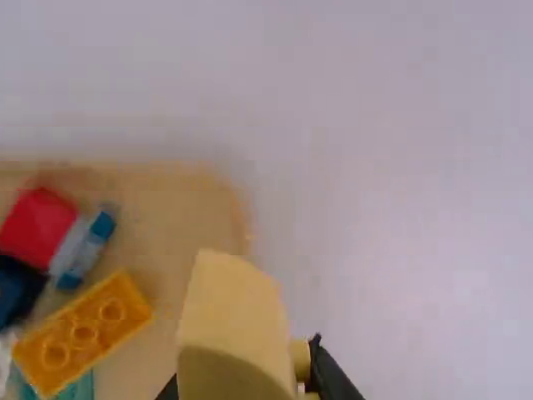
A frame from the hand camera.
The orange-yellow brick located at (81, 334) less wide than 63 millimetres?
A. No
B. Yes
B. Yes
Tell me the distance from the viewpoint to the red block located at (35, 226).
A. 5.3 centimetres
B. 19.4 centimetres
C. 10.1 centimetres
B. 19.4 centimetres
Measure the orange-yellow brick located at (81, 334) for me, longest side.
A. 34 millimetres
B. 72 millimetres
B. 72 millimetres
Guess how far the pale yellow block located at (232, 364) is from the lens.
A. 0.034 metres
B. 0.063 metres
B. 0.063 metres
